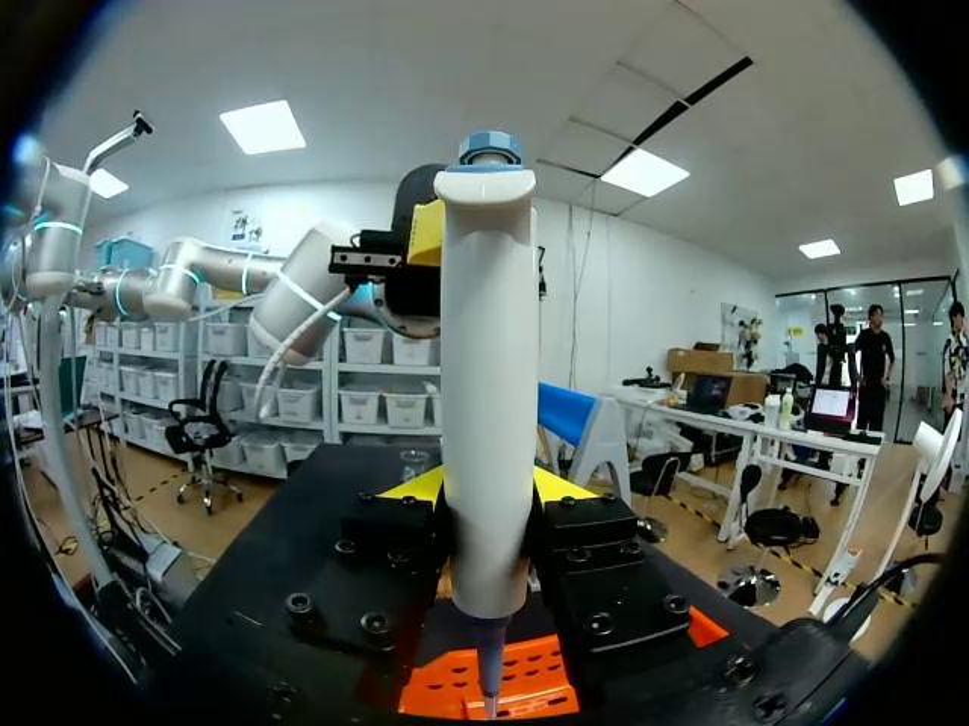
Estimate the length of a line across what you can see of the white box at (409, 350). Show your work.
True size ≈ 25.9 cm
Opposite edges: (392, 350), (430, 350)
Apparent size = 430 - 392 = 38 px
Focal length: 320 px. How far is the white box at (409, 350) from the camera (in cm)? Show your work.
Distance from the camera = focal length × true size / apparent size = 320 × 25.9 / 38 = 218.1 cm
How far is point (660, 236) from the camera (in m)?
3.263
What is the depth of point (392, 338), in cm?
213.1
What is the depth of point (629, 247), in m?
3.140
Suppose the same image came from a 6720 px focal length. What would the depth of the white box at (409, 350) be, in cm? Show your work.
Distance from the camera = focal length × true size / apparent size = 6720 × 25.9 / 38 = 4580.2 cm
